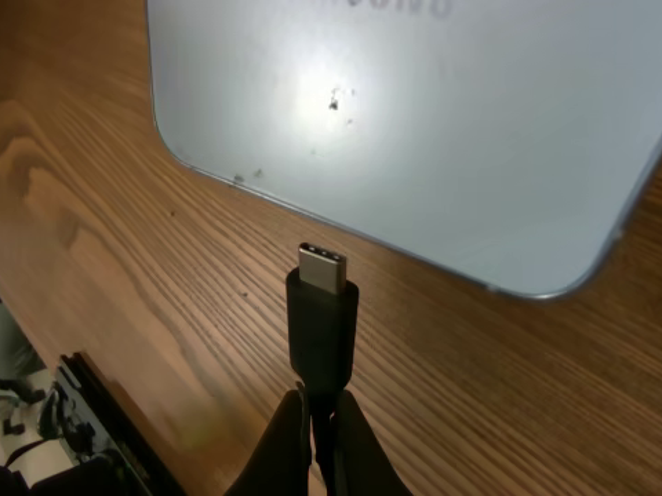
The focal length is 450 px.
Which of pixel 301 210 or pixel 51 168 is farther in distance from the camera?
pixel 51 168

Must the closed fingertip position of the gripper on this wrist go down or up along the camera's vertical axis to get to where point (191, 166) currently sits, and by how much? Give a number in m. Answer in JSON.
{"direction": "up", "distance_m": 0.049}

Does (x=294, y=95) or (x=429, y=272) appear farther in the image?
(x=429, y=272)

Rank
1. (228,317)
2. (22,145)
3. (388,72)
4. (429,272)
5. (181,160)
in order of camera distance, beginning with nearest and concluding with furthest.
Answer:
1. (388,72)
2. (181,160)
3. (429,272)
4. (228,317)
5. (22,145)

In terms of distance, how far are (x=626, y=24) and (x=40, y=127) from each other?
0.590 m

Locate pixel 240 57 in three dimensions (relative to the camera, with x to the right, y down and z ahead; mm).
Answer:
(-13, -27, 62)

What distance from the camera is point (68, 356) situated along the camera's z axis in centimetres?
47.0

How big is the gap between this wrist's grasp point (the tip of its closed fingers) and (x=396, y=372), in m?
0.179

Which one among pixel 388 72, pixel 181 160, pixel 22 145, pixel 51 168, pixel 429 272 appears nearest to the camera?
pixel 388 72

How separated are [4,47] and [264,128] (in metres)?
0.665

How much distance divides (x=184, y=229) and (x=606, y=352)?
0.982 ft

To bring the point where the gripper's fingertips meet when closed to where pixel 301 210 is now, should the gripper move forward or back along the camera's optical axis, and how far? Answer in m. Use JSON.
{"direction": "back", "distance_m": 0.028}

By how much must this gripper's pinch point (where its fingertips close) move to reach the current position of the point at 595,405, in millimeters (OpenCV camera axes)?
(126, 39, 115)

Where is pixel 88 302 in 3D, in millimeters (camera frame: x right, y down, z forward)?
(-245, 55, 445)

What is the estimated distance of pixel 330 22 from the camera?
0.054 meters

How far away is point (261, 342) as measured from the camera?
32.1 cm

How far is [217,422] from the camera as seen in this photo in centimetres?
34.7

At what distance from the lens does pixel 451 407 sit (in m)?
0.247

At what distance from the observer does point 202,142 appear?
7.2 cm

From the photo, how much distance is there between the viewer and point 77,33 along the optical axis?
451mm

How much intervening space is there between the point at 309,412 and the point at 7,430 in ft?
8.769

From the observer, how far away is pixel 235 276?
33.4 centimetres

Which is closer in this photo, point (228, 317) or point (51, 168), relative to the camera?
point (228, 317)

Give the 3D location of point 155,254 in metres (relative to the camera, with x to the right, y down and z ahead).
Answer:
(-0.153, 0.005, 0.385)

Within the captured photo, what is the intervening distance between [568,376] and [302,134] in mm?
209

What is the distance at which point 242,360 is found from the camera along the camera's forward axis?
1.086 ft
